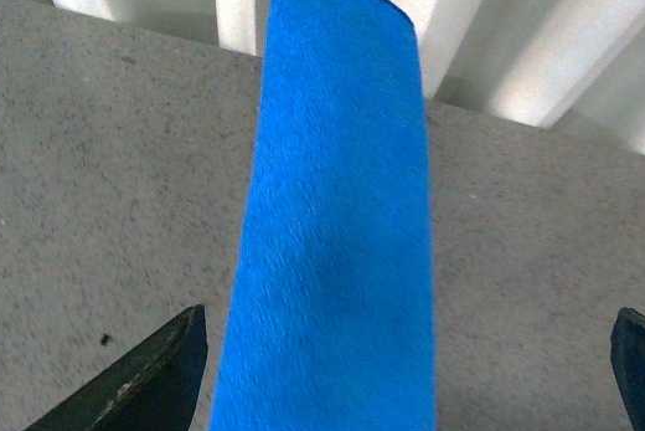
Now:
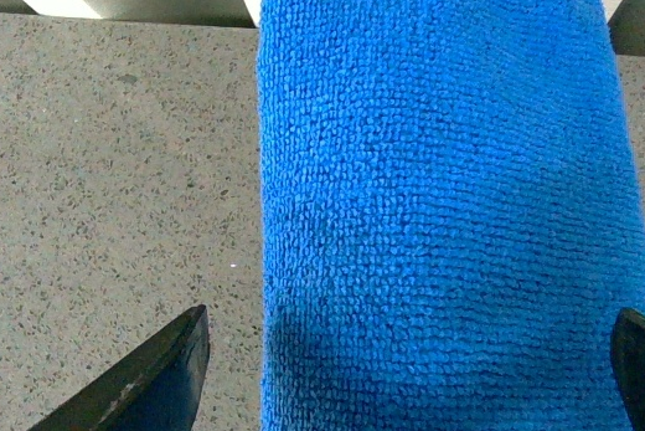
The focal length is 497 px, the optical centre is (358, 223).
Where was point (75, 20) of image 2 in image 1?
[93, 17]
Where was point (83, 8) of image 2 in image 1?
[103, 11]
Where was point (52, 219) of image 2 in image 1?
[60, 135]
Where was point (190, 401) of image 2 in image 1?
on the gripper
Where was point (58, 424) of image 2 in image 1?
on the gripper
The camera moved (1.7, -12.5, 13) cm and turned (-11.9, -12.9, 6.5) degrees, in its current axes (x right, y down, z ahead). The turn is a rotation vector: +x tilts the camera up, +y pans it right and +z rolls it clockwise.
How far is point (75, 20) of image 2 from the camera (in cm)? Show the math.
In image 1: (93, 17)
Lens distortion: small
Corrected for the turn = (93, 17) rotated by (11.9, 12.9, -6.5) degrees = (177, -62)
Disparity in x = 177 - 75 = 102 px
Pixels from centre = 177 - 358 = -181 px
Depth = (focal length × move right - pixels from centre × move ahead) / disparity = (497 × 1.7 - (-181) × 13) / 102 = (844.9 - (-2353)) / 102 = 3197.9 / 102 = 31.4 cm
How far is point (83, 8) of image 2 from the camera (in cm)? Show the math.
In image 1: (103, 11)
Lens distortion: small
Corrected for the turn = (103, 11) rotated by (11.9, 12.9, -6.5) degrees = (185, -71)
Disparity in x = 185 - 83 = 102 px
Pixels from centre = 185 - 358 = -173 px
Depth = (focal length × move right - pixels from centre × move ahead) / disparity = (497 × 1.7 - (-173) × 13) / 102 = (844.9 - (-2249)) / 102 = 3093.9 / 102 = 30.3 cm
